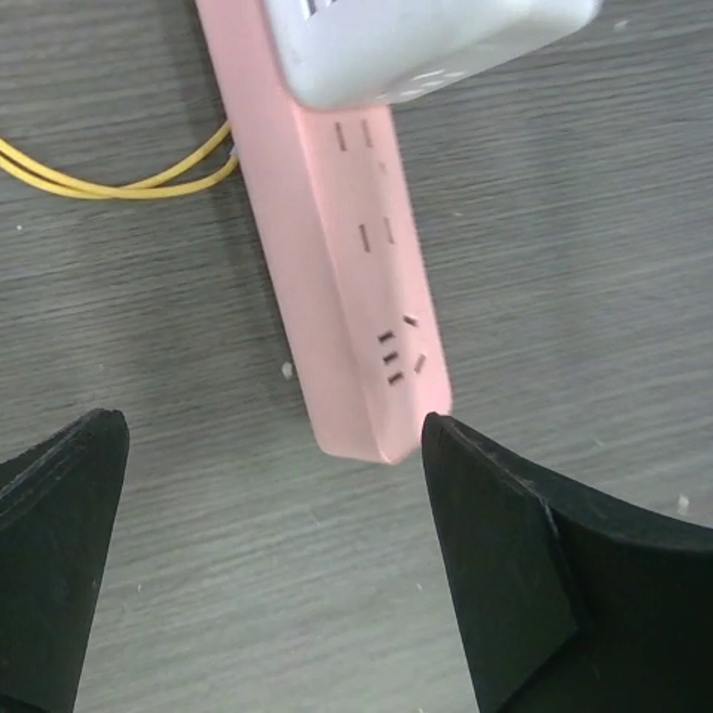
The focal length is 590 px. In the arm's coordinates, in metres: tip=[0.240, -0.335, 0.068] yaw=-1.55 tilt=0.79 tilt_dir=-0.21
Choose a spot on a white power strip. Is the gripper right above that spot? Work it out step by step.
White power strip: pixel (349, 52)
Spot straight below the gripper: (240, 396)
Offset right in the image: about 0.016 m
Offset up in the image: about 0.090 m
Image right, in the arm's axes = (cos(yaw), sin(yaw)) = (cos(-1.55), sin(-1.55)) = (0.021, -1.000)
Image up, in the arm's axes = (-sin(yaw), cos(yaw)) = (1.000, 0.021)
Move = offset right * image right + offset up * image up = 0.016 * (0.021, -1.000) + 0.090 * (1.000, 0.021) = (0.090, -0.014) m
Goal = tip + move = (0.240, -0.335) + (0.090, -0.014) = (0.330, -0.349) m
Distance to move = sqrt(0.090^2 + (-0.014)^2) = 0.091 m
Lined up (within 0.02 m)? 0.091 >= 0.02, so no
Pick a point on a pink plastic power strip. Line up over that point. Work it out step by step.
Pink plastic power strip: pixel (323, 171)
Spot straight below the gripper: (240, 396)
Offset right in the image: about 0.015 m
Offset up in the image: about 0.068 m
Image right, in the arm's axes = (cos(yaw), sin(yaw)) = (cos(-1.55), sin(-1.55)) = (0.021, -1.000)
Image up, in the arm's axes = (-sin(yaw), cos(yaw)) = (1.000, 0.021)
Move = offset right * image right + offset up * image up = 0.015 * (0.021, -1.000) + 0.068 * (1.000, 0.021) = (0.068, -0.014) m
Goal = tip + move = (0.240, -0.335) + (0.068, -0.014) = (0.308, -0.349) m
Distance to move = sqrt(0.068^2 + (-0.014)^2) = 0.069 m
Lined up before the move (within 0.02 m)? 0.069 >= 0.02, so no
